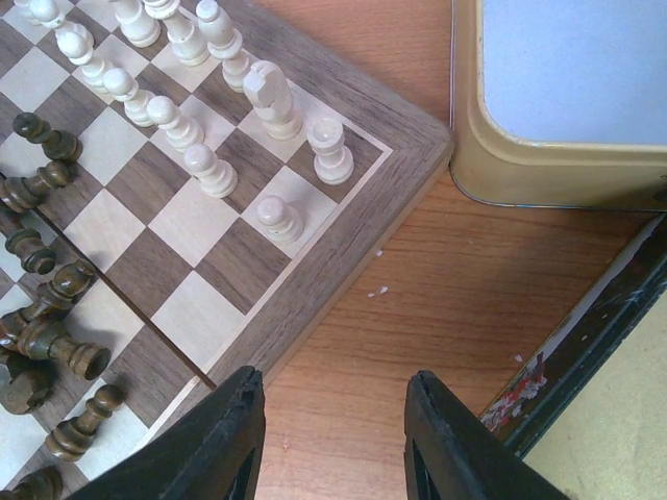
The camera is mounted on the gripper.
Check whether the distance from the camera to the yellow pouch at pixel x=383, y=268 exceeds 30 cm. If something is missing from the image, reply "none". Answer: none
Does this frame include the board? Answer: Yes
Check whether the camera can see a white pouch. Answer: No
